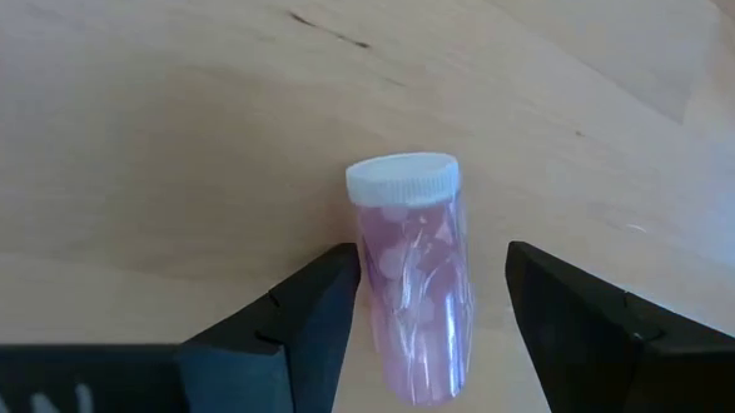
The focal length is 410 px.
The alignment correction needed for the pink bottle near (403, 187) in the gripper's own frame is 0.007 metres left and 0.024 metres up.
